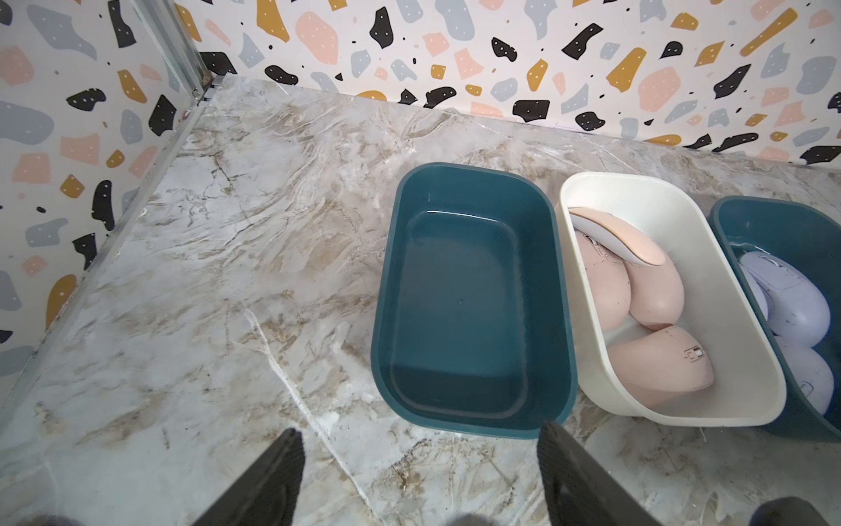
<question>Compared with panning right, does panning the camera left carry more or less chance of the white plastic box at (x=743, y=399) blocking the middle of the view?
A) less
B) more</question>
<answer>A) less</answer>
<question>For the white plastic box at (x=743, y=399) to come late in a sideways sweep across the picture, which side should the sweep start on, left or right?
A) right
B) left</question>
<answer>B) left</answer>
